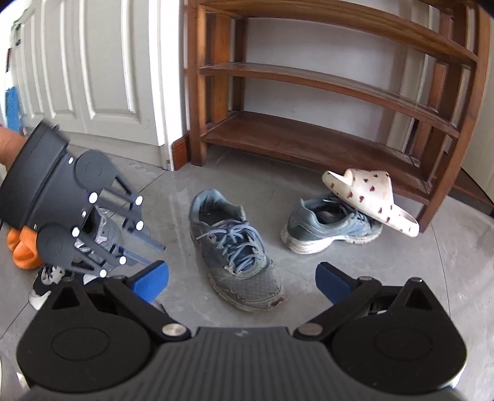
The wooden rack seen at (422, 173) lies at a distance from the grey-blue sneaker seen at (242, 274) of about 62.9 cm.
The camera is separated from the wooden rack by 55.6 cm.
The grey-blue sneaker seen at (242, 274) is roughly 10.2 cm across.
